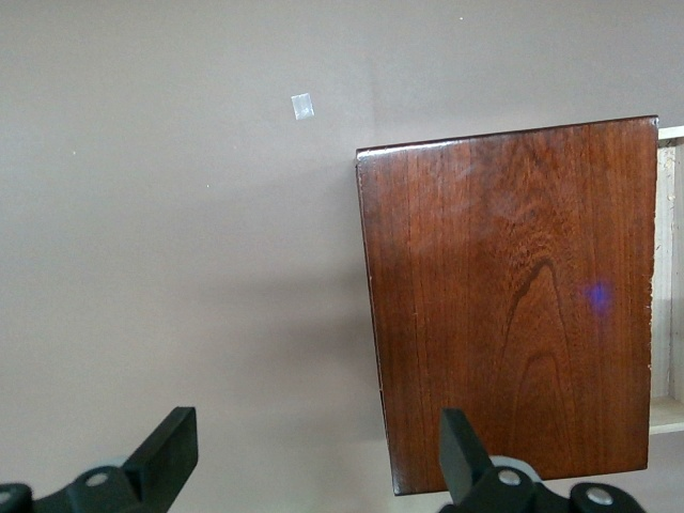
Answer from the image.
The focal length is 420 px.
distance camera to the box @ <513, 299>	375 mm
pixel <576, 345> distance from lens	385 mm
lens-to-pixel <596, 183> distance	355 mm
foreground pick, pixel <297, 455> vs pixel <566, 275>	pixel <566, 275>
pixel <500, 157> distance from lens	351 mm
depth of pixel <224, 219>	570 mm
